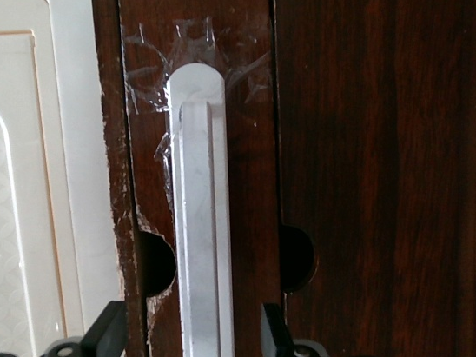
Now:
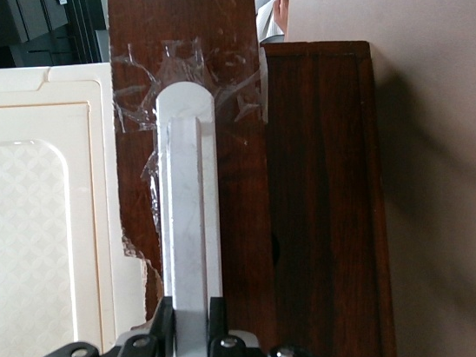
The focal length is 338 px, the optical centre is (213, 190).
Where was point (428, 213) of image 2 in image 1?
out of view
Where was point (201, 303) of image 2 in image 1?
moved
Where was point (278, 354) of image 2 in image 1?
on the gripper
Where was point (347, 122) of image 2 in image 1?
[438, 65]
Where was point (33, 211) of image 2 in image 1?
out of view
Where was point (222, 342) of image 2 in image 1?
on the gripper
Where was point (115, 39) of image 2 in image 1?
moved
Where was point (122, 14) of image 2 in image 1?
moved
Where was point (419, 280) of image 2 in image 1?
out of view
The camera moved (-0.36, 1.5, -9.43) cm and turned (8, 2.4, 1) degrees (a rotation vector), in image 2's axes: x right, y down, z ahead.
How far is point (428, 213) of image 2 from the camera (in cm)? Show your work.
In image 1: out of view, so can't triangulate
Depth ≈ 23.5 cm
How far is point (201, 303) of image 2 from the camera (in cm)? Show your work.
In image 1: it moved, so can't triangulate
Depth ≈ 14.1 cm
